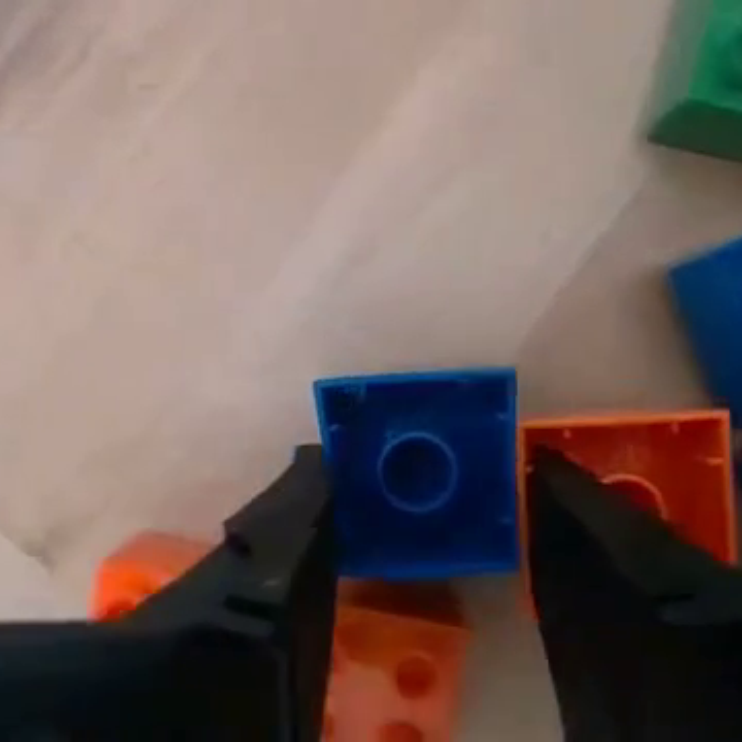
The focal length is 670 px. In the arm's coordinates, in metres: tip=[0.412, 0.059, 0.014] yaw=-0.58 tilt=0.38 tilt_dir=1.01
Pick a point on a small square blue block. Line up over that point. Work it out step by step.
Small square blue block: pixel (417, 468)
Going straight down, the gripper lands at: (417, 493)
Gap right in the picture ≈ -0.001 m
Gap up in the picture ≈ 0.004 m
Picture right, in the arm's axes = (cos(yaw), sin(yaw)) = (cos(-0.58), sin(-0.58)) = (0.836, -0.548)
Picture up, in the arm's axes = (-sin(yaw), cos(yaw)) = (0.548, 0.836)
Move = gap right * picture right + gap up * picture up = -0.001 * (0.836, -0.548) + 0.004 * (0.548, 0.836) = (0.001, 0.004) m
New position = tip + move = (0.412, 0.059) + (0.001, 0.004) = (0.413, 0.063) m
Distance to move = sqrt(0.001^2 + 0.004^2) = 0.004 m
Lined up before moving (within 0.02 m)? 0.004 < 0.02, so yes
